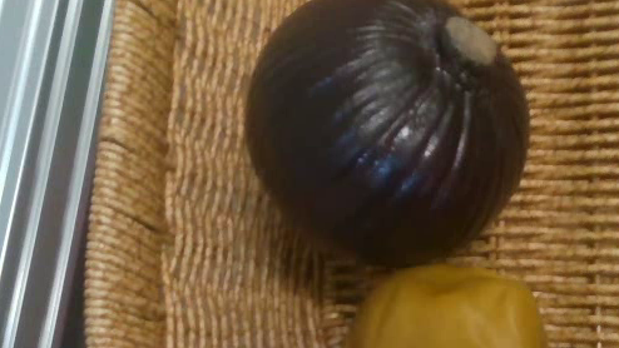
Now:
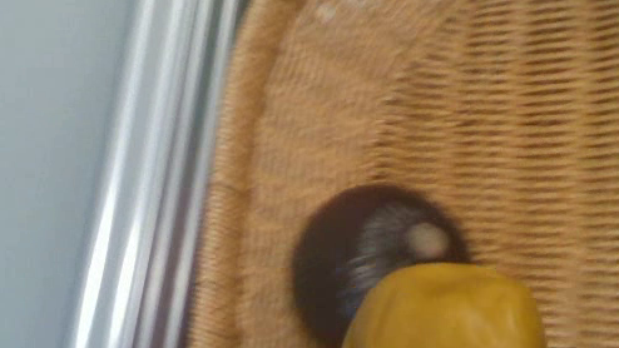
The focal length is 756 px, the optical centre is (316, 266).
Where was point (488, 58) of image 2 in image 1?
out of view
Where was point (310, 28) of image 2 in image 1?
out of view
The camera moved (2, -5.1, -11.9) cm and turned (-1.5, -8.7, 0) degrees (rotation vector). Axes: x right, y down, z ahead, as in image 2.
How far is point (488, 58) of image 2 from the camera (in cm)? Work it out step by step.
Same point in image 1: out of view, so can't triangulate
Estimated depth ≈ 35.2 cm
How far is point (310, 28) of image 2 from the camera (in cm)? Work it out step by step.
Same point in image 1: out of view, so can't triangulate
Estimated depth ≈ 37.2 cm
